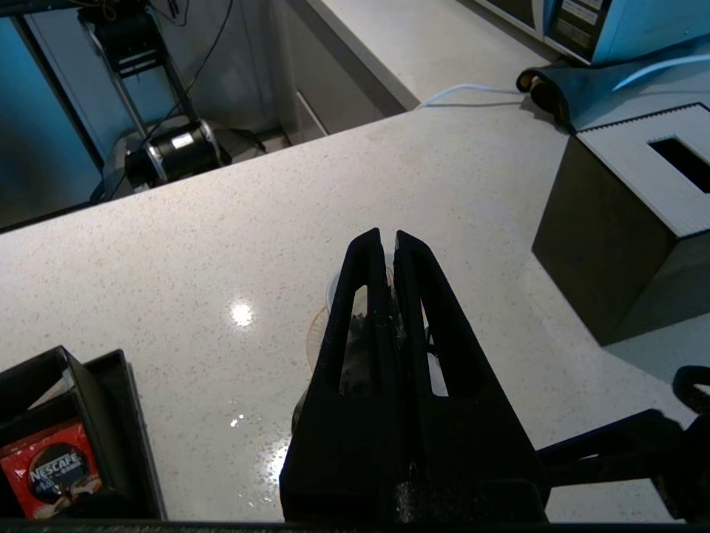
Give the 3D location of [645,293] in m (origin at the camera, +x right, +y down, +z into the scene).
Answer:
(0.230, 0.022, 0.384)

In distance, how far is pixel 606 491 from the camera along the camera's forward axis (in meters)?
0.37

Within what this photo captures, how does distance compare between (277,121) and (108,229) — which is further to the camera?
(277,121)

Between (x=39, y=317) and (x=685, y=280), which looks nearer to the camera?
(x=685, y=280)

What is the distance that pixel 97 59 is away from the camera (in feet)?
5.04

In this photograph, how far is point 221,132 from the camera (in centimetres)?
174.3

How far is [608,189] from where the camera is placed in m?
0.39

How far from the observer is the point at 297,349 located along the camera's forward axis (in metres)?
0.47

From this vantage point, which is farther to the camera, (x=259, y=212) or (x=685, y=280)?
(x=259, y=212)

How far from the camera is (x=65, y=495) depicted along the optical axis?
0.36 meters

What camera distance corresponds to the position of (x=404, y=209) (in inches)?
22.59

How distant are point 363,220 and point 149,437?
0.32m

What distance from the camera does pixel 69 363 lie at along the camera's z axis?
1.240 ft

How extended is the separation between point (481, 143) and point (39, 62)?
56.39 inches

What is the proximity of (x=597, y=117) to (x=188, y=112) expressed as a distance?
1.14 m

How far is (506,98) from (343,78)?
48.4cm

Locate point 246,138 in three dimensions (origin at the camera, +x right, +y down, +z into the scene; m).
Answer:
(-0.383, -0.452, 1.721)
